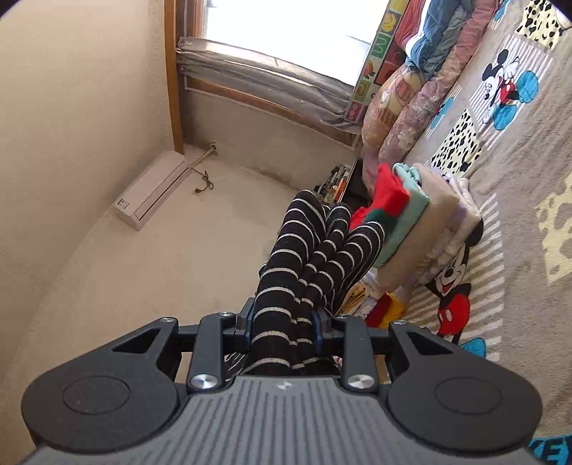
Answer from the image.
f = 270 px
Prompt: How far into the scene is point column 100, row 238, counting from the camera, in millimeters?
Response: roughly 1939 millimeters

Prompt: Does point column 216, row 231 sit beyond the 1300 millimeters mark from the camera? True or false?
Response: true

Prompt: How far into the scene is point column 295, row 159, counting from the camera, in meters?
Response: roughly 2.265 meters

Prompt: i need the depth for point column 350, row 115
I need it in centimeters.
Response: roughly 162.1 centimeters

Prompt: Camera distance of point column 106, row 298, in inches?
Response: roughly 66.6 inches

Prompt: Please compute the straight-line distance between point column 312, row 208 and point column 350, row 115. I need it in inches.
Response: roughly 68.7 inches

